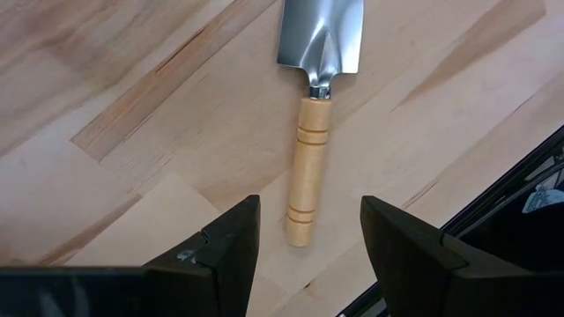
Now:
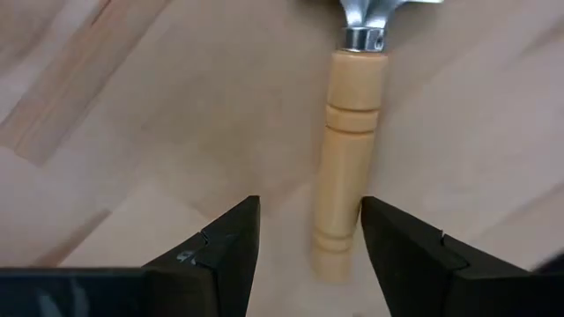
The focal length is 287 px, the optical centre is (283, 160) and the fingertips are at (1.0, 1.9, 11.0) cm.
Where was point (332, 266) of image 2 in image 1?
[301, 233]
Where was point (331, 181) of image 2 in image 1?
[299, 171]
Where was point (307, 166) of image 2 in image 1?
[282, 163]
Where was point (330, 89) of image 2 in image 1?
[300, 119]
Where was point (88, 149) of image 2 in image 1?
[135, 150]
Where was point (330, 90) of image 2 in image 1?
[300, 119]
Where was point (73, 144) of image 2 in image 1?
[126, 146]
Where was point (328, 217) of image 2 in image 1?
[298, 199]
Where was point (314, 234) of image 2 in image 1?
[286, 209]
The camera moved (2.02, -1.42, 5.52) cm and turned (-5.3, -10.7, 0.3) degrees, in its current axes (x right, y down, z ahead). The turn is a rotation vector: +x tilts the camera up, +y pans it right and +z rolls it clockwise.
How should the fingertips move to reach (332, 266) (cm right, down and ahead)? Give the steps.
Match in image 1: (301, 233)
Lens distortion: small
Without the rotation = (301, 233) rotated by (5.3, 10.7, -0.3) degrees = (356, 207)
Parallax in y = 207 − 266 = -59 px
Pixels from centre = 207 − 160 = 47 px
Depth = (focal length × move down − pixels from centre × move ahead) / parallax = (287 × (-1.42) − 47 × 5.52) / (-59) = (-407.54 − 259.44) / (-59) = -666.98 / (-59) = 11.3 cm
Right of the camera = (x − centre x) × depth / focal length = (332 − 283) × 11.3 / 287 = 1.9 cm
Down from the camera = (y − centre y) × depth / focal length = (266 − 160) × 11.3 / 287 = 4.2 cm
Offset = (right, down, depth) − fingertips = (1.9, 4.2, 11.3) − (1.0, 1.9, 11.0) = (0.9, 2.3, 0.3) cm
Between the fingers? no
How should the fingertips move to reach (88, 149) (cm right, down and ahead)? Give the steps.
Match in image 1: (135, 150)
Lens distortion: small
Without the rotation = (135, 150) rotated by (5.3, 10.7, -0.3) degrees = (197, 125)
Parallax in x = 197 − 88 = 109 px
Pixels from centre = 197 − 283 = -86 px
Depth = (focal length × move right − pixels from centre × move ahead) / parallax = (287 × 2.02 − (-86) × 5.52) / 109 = (579.74 − (-474.72)) / 109 = 1054.46 / 109 = 9.7 cm
Right of the camera = (x − centre x) × depth / focal length = (88 − 283) × 9.7 / 287 = -6.6 cm
Down from the camera = (y − centre y) × depth / focal length = (149 − 160) × 9.7 / 287 = -0.4 cm
Offset = (right, down, depth) − fingertips = (-6.6, -0.4, 9.7) − (1.0, 1.9, 11.0) = (-7.6, -2.3, -1.3) cm
Between the fingers? no
